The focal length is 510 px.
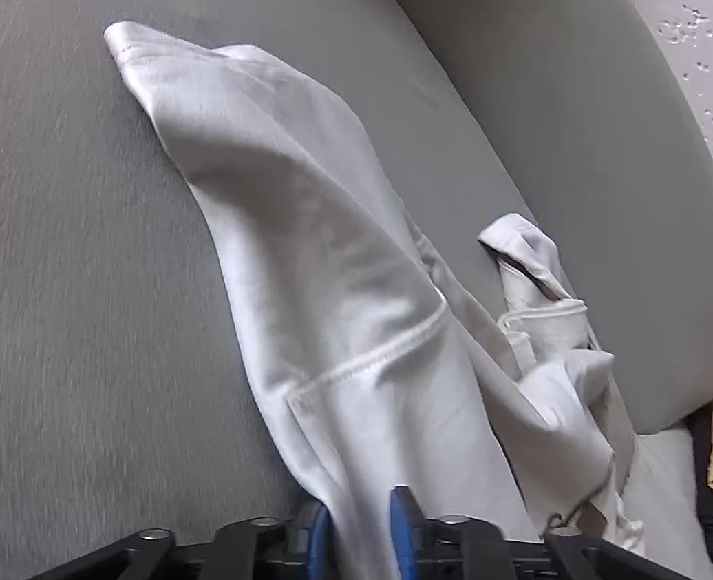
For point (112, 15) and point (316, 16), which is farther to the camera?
point (316, 16)

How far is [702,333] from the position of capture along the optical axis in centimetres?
54.0

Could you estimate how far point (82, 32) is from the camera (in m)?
0.165

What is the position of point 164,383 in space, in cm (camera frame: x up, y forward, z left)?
(-2.6, 14.1, 5.7)

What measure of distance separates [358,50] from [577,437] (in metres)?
0.305

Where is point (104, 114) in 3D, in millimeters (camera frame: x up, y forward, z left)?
(66, 160, 89)

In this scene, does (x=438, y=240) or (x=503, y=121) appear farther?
(x=503, y=121)

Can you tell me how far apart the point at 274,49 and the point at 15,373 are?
8.87 inches

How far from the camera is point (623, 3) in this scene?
47.0cm

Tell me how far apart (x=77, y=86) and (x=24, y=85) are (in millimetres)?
22

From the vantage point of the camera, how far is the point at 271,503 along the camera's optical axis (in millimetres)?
149

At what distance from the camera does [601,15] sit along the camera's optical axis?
0.476 metres

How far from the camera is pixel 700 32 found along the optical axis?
511mm

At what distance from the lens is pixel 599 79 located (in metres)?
0.495

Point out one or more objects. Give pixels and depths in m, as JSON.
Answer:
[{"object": "grey couch cushion", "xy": [12, 202], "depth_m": 0.122}, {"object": "light grey garment", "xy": [342, 278], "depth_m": 0.173}]

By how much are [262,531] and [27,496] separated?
0.060 meters

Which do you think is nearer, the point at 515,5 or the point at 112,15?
the point at 112,15

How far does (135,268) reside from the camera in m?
0.149
